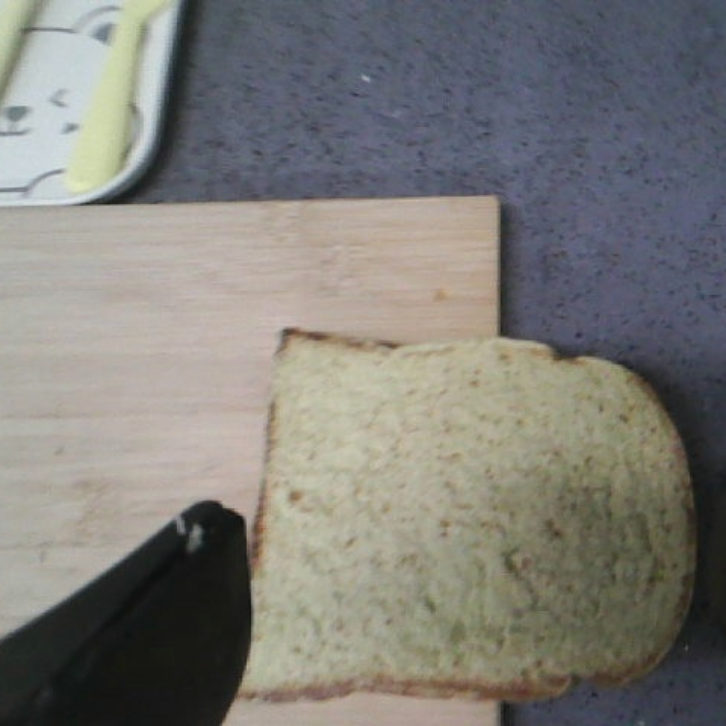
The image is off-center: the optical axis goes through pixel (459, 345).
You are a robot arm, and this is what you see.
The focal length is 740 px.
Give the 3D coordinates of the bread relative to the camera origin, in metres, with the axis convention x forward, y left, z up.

0.246, -0.005, -0.062

